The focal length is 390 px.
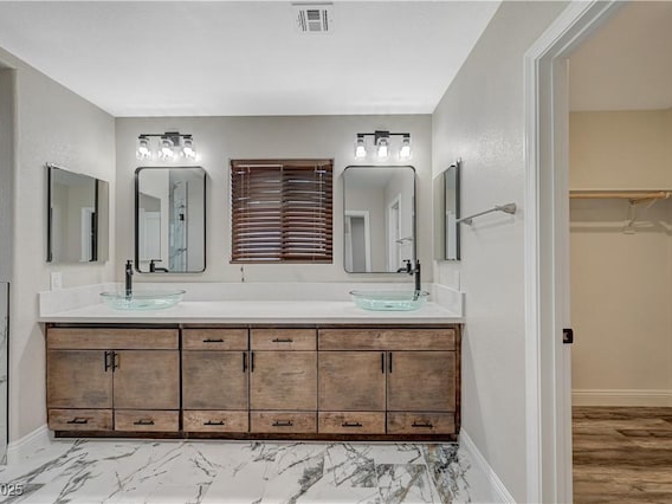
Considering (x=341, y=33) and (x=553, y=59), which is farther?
(x=341, y=33)

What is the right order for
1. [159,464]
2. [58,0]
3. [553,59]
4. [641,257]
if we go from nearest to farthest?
[553,59], [58,0], [159,464], [641,257]

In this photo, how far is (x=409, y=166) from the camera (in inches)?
130

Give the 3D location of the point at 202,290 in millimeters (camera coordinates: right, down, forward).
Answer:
(-1136, 329, 3350)

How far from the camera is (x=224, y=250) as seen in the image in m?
3.37

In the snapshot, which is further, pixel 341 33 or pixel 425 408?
pixel 425 408

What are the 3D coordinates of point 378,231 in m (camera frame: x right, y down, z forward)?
(0.35, -0.17, 3.29)

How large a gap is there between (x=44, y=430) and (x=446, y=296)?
2854mm

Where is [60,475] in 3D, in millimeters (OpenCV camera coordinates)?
(-1555, 1261, 2215)

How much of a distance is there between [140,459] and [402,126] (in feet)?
10.1

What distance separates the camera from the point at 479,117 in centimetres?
221

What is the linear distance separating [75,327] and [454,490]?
2525 mm

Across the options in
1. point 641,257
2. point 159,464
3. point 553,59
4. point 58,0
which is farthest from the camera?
point 641,257

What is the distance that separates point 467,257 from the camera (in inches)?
95.7

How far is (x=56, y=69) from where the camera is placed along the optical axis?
253cm

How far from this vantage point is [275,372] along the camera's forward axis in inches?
101

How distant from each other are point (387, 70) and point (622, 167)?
7.12 feet

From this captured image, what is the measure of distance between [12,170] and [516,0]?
289 centimetres

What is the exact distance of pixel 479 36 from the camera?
7.11ft

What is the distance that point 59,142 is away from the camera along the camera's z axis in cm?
272

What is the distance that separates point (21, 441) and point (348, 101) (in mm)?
3136

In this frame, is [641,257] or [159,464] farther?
[641,257]

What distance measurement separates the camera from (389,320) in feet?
8.36
